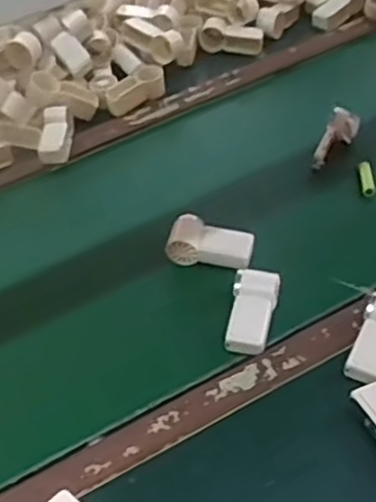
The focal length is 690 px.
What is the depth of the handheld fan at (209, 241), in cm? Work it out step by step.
Edges: (168, 234), (250, 261)
Physical span ≈ 9.6 cm
Apparent span = sqrt((250 - 168)^2 + (261 - 234)^2) = 86 px
Distance = focal length * physical span / apparent span = 690 * 9.6 / 86 = 77.0 cm
